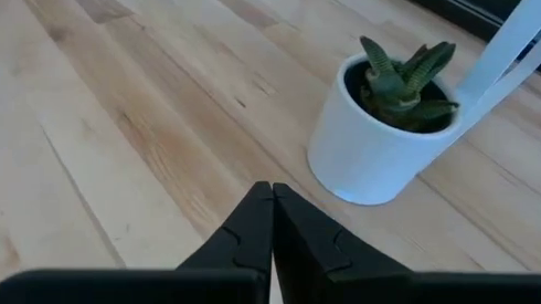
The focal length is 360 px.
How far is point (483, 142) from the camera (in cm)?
29.5
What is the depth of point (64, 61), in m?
0.30
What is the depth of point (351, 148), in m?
0.21
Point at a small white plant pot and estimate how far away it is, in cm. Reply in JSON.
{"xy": [368, 156], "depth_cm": 20.2}
